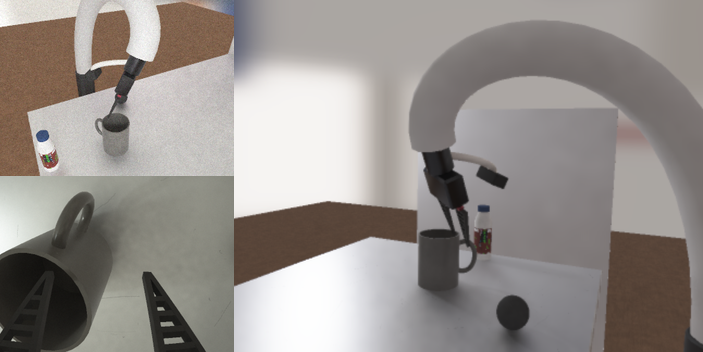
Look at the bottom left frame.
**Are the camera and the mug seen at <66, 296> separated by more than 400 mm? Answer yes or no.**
No

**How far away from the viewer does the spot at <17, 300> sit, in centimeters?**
Approximately 16.4 cm

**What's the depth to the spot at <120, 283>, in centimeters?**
Approximately 22.5 cm

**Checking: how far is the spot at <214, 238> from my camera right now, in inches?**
Approximately 7.8 in

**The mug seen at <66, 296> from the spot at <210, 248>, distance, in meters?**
Approximately 0.162 m

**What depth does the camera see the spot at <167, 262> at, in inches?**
Approximately 8.3 in

